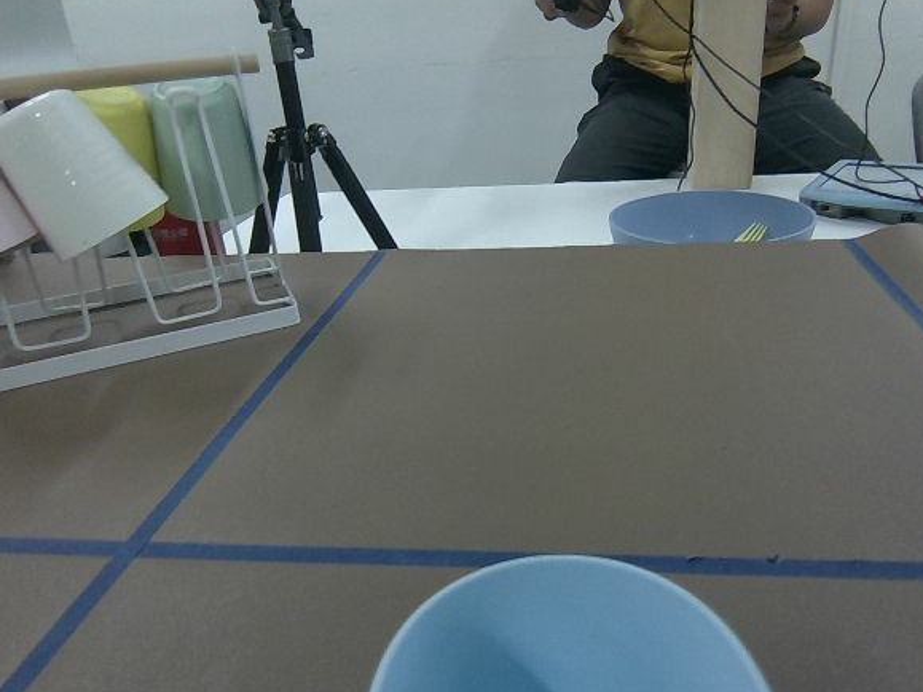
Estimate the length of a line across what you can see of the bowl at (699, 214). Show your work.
Physical size ≈ 19.6 cm
Edge pixels: (609, 218), (813, 214)
Apparent size = √((813 - 609)² + (218 - 214)²) = 204 px
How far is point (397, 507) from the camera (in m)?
0.334
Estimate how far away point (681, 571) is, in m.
0.287
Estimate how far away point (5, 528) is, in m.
0.338
